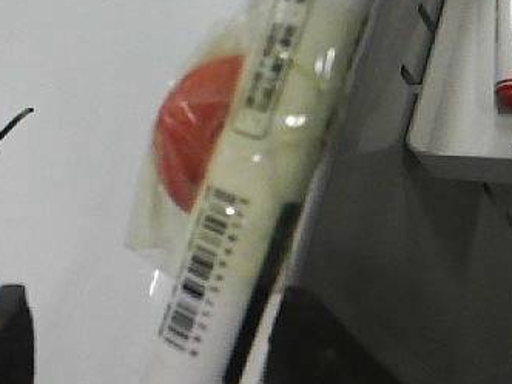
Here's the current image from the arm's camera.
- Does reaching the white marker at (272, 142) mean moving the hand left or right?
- right
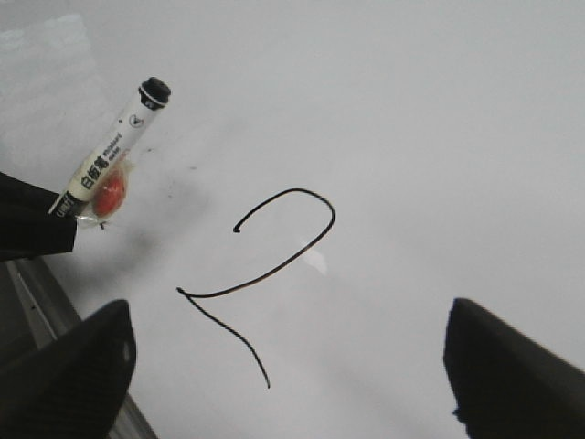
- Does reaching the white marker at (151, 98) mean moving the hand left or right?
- left
